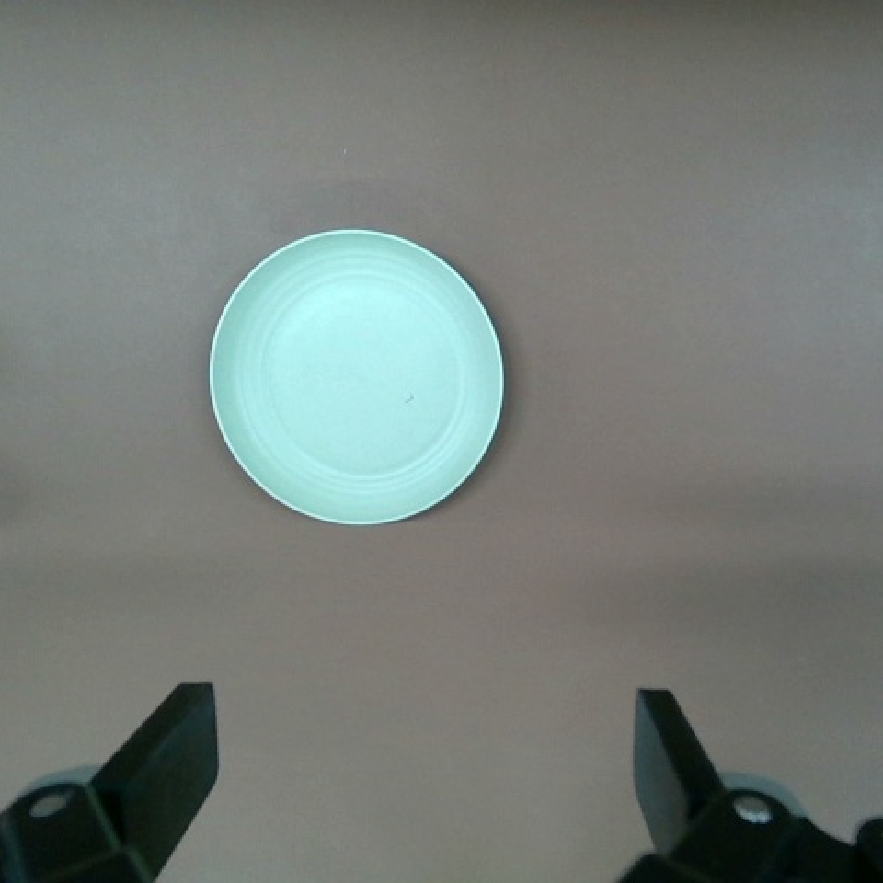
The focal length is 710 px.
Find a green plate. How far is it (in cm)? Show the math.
Location: (357, 359)
Endpoints: (210, 377), (503, 377)
Size in the image = 503 - 210 = 293 px
Actual size: about 22.6 cm
Depth = focal length * actual size / size in the image = 710 * 22.6 / 293 = 54.8 cm
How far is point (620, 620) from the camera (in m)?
0.59
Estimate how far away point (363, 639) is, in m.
0.60
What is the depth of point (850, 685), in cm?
59.8
